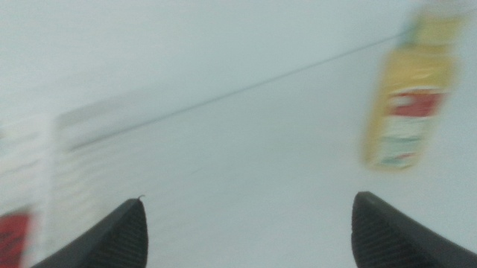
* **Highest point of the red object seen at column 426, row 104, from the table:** 12 cm
